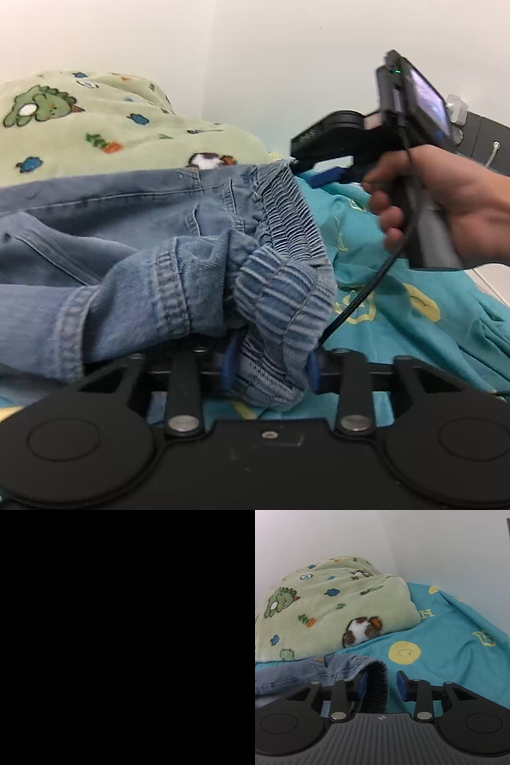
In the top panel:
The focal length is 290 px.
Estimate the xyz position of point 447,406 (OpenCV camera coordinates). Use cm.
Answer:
(4.8, 3.8, 5.5)

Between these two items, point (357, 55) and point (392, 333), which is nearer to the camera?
point (392, 333)

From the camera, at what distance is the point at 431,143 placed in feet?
0.63

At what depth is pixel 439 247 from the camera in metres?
0.18

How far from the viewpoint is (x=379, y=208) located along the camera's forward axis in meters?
0.23

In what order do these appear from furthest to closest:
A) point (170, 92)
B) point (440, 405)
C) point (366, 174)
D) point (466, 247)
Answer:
point (170, 92), point (366, 174), point (466, 247), point (440, 405)

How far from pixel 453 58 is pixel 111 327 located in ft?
2.02

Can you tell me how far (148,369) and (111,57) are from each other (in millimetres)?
1187

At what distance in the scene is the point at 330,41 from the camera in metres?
0.56

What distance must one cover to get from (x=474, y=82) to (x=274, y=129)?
0.58 metres

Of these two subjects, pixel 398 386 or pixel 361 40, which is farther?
pixel 361 40

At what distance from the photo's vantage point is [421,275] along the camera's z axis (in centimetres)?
32.7

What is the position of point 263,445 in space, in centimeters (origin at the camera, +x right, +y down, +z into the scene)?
(0.1, 4.0, 5.2)

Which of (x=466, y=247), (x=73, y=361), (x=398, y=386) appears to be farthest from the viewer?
(x=466, y=247)

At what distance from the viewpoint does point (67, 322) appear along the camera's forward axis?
105 millimetres

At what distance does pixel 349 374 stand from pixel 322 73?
729mm

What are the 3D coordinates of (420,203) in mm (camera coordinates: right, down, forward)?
(123, -40, 191)

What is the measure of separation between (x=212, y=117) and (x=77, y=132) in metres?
0.73

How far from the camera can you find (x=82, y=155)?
44.3cm

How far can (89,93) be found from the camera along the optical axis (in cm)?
54.6

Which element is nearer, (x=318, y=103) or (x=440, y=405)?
(x=440, y=405)

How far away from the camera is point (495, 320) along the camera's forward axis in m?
0.26

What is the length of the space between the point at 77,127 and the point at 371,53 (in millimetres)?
625
